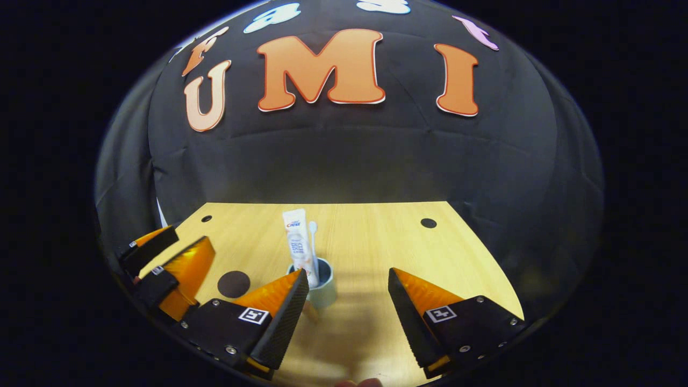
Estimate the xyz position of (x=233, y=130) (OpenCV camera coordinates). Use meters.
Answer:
(-0.372, -0.254, 0.445)

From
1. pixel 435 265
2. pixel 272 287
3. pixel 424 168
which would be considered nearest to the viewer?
pixel 272 287

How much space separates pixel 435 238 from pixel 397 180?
242 millimetres

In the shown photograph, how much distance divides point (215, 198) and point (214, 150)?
262 mm

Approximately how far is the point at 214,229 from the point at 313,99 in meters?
0.569

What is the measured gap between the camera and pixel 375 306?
9.83 inches

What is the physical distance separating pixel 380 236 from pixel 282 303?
38.0 centimetres

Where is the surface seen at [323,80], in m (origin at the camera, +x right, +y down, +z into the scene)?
(-0.057, -0.354, 0.352)

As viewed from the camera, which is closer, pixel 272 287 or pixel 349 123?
pixel 272 287

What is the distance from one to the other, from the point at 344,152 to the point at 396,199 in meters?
0.262

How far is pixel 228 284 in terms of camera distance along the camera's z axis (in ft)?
0.908

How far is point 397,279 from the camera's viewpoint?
12.3 centimetres

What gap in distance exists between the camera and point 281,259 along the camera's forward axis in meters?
0.368

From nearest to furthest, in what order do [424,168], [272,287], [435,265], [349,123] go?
[272,287] → [435,265] → [349,123] → [424,168]

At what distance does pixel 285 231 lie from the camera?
47.0cm

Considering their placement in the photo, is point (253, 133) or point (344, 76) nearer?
point (344, 76)

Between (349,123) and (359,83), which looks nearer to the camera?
(359,83)

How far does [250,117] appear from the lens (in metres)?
0.420

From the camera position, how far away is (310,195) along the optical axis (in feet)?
1.963

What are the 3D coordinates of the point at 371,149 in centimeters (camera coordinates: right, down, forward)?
(7.8, -16.1, 48.1)

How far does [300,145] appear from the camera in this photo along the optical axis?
48.2cm

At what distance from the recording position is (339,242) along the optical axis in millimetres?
426

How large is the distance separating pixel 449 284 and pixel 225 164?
0.801 meters
